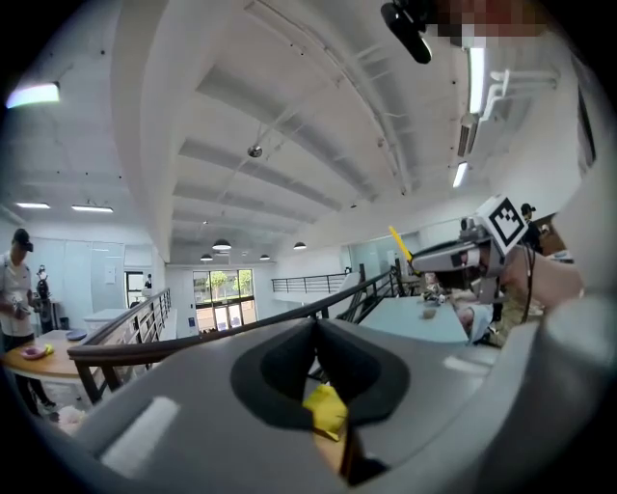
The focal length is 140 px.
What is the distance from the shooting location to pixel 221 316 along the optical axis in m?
6.249

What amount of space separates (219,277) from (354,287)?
6773 mm

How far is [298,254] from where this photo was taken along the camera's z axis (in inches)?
279.98

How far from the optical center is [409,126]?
193.6cm

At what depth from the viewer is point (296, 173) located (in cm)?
363.2

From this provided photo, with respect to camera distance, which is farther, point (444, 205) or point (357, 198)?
point (357, 198)

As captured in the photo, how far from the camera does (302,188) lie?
433.8 centimetres

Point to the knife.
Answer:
(398,240)

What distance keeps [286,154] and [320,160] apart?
2.541 feet

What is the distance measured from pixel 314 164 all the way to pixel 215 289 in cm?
684.7

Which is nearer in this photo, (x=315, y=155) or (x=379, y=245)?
(x=315, y=155)

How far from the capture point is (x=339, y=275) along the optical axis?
5.983 meters

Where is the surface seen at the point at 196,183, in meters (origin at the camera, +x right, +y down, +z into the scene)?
(-3.068, -1.670, 3.092)

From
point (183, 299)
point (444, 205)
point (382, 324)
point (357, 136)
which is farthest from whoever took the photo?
point (183, 299)

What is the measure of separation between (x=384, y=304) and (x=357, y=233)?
4.283 metres

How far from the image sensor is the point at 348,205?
19.222ft

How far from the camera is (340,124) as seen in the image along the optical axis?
7.046ft

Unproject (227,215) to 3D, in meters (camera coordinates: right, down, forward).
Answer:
(-3.176, -1.160, 4.954)
